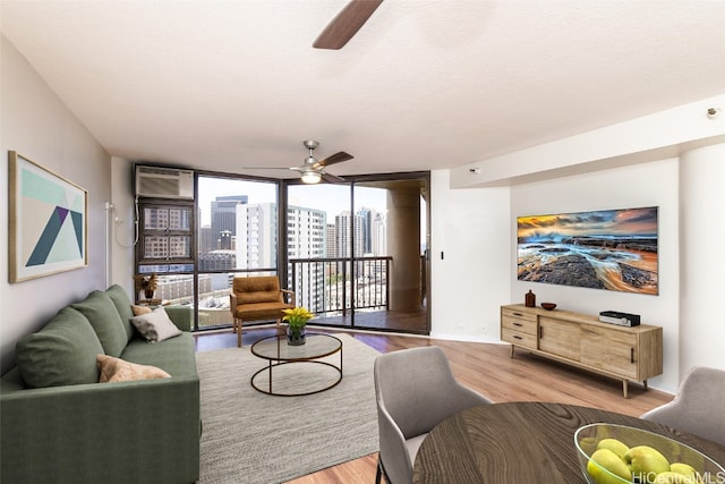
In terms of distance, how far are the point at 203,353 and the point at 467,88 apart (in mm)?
4027

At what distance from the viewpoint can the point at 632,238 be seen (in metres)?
3.38

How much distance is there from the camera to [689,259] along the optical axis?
2967 mm

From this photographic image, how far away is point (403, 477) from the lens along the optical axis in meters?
1.16

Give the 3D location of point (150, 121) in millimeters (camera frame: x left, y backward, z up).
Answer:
(1873, -3084, 1059)

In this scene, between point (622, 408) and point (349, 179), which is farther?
point (349, 179)

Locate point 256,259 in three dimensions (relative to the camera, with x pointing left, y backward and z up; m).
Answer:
(1.73, -5.71, -0.28)

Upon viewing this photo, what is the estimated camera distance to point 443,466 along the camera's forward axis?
1.04 m

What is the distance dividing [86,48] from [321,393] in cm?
293

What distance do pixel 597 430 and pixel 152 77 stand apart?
9.53 feet

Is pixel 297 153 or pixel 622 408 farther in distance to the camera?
pixel 297 153

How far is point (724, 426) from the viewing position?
137 cm

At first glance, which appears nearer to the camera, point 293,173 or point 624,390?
point 624,390

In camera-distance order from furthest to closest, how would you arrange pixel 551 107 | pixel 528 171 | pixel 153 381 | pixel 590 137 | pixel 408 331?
pixel 408 331
pixel 528 171
pixel 590 137
pixel 551 107
pixel 153 381

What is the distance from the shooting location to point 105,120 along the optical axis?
3070 millimetres

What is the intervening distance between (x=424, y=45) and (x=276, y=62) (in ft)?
2.82

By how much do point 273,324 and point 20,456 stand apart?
4.18 m

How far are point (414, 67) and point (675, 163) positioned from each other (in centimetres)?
274

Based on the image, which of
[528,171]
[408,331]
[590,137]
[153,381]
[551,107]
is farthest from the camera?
[408,331]

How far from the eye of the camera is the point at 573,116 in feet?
9.45

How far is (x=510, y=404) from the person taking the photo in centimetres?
148

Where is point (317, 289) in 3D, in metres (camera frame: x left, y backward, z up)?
(0.76, -5.95, -0.81)

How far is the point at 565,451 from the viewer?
109 cm
